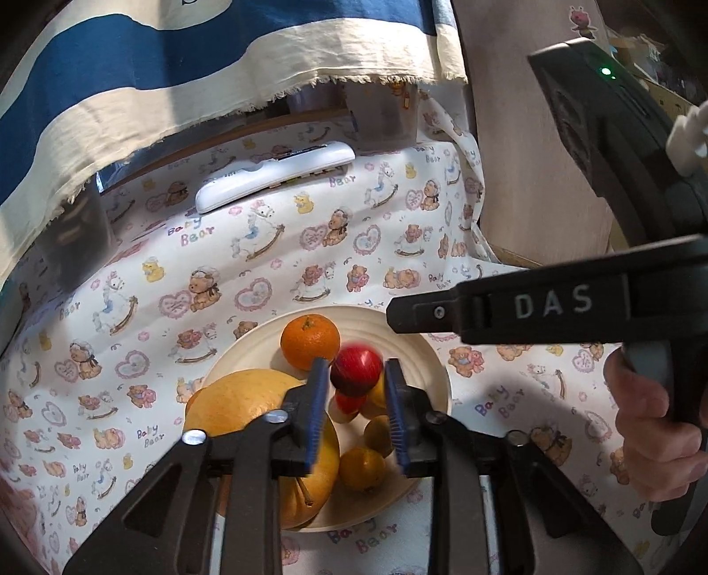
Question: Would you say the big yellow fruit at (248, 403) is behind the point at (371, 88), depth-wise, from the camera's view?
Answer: nope

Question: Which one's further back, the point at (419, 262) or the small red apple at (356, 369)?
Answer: point at (419, 262)

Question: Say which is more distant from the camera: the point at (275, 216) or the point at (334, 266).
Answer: point at (334, 266)

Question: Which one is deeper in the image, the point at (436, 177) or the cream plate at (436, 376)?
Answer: point at (436, 177)

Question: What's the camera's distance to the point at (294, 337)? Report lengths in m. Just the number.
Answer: 0.209

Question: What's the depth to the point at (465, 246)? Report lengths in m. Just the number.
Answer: 0.393

